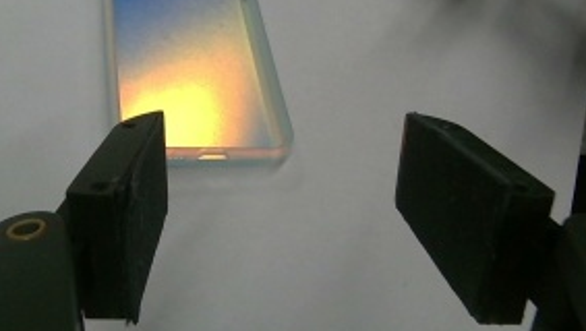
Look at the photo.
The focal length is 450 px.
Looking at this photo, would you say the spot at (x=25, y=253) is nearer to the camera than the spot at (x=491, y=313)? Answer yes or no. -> yes
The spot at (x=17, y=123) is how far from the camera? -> 150 millimeters
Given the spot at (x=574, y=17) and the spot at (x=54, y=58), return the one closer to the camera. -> the spot at (x=54, y=58)
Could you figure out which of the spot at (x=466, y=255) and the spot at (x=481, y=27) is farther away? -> the spot at (x=481, y=27)
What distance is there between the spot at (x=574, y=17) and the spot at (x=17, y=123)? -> 402 millimeters
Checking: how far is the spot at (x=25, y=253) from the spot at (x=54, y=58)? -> 133 millimeters
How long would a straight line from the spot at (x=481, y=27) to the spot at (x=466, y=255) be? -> 266 millimeters
